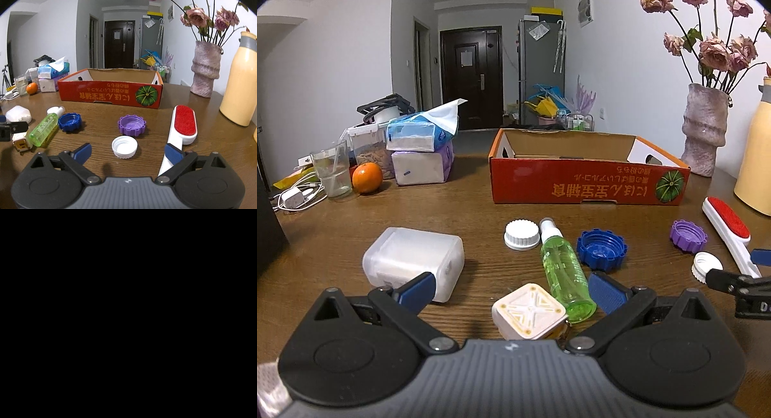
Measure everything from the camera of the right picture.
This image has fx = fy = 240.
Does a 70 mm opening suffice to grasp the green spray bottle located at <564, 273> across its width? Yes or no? yes
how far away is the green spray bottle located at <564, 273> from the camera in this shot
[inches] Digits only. 7.6
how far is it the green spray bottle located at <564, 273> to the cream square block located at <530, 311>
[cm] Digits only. 5.0
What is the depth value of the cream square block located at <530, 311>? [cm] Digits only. 15.7
